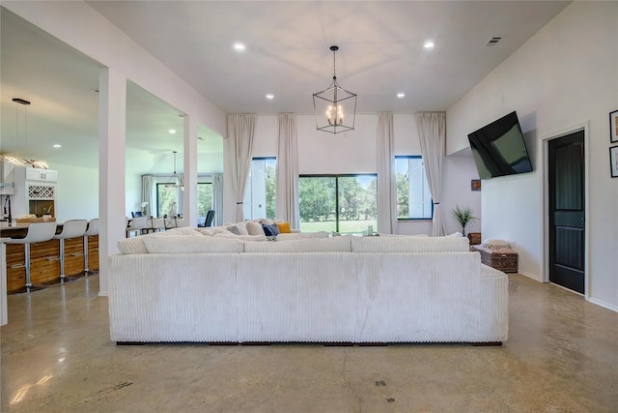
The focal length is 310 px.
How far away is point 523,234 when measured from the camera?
4.68 metres

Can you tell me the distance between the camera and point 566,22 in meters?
3.67

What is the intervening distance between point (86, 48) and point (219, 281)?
10.3ft

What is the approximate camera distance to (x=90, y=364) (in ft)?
7.00

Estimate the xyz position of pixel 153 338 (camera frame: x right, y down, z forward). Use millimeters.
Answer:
(-1214, 1023, 2402)

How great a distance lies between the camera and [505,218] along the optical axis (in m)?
5.16

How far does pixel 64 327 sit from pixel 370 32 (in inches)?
185

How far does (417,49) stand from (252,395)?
4767mm

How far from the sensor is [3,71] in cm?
448

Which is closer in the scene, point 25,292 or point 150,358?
point 150,358

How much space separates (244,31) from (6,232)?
407cm

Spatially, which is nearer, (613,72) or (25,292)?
(613,72)

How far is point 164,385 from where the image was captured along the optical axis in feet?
6.13

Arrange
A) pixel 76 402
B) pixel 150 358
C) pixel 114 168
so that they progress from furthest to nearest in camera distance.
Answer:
pixel 114 168 > pixel 150 358 > pixel 76 402

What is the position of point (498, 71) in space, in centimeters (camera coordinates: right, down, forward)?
(317, -226, 516)

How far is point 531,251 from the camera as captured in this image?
14.8ft

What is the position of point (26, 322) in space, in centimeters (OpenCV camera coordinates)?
(-266, 109, 291)

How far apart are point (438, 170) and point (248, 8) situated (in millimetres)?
5644

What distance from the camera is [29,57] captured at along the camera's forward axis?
13.4 ft

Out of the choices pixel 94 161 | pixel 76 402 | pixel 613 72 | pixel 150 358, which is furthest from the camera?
pixel 94 161

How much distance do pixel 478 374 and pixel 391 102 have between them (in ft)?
19.6

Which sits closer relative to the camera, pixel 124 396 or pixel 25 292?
pixel 124 396

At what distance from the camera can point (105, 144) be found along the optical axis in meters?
3.77
